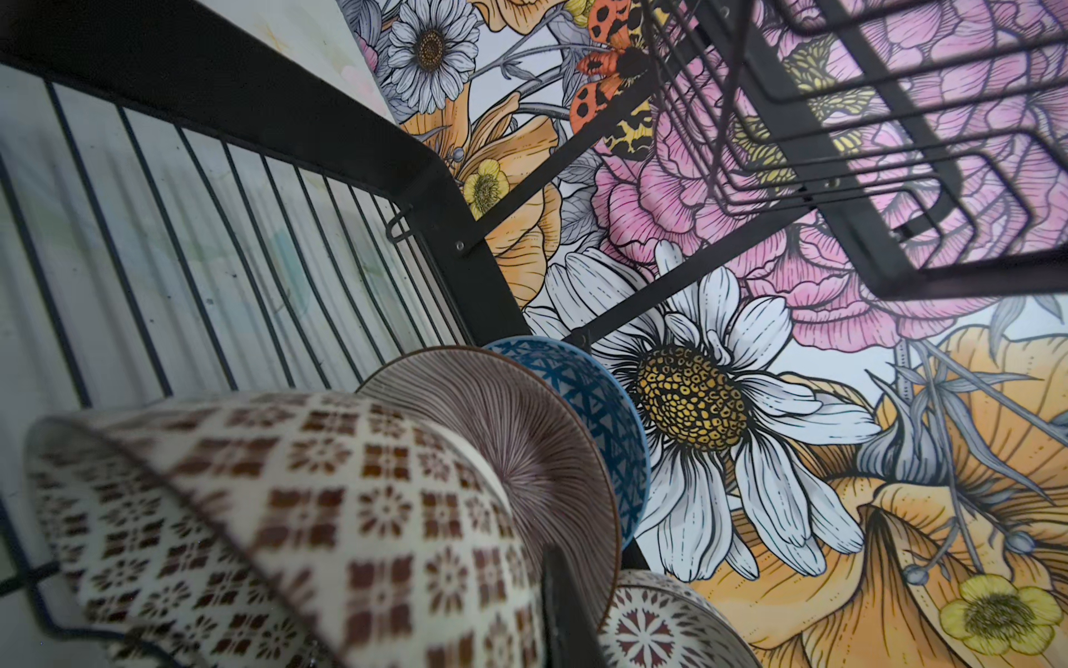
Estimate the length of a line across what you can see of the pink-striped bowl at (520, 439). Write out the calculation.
True size: about 9.2 cm
Opposite edges: (418, 350), (620, 564)
Size in pixels = sqrt((620 - 418)^2 + (564 - 350)^2) = 294 px
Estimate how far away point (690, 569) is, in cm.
36.2
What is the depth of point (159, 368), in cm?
13.1
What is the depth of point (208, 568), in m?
0.100
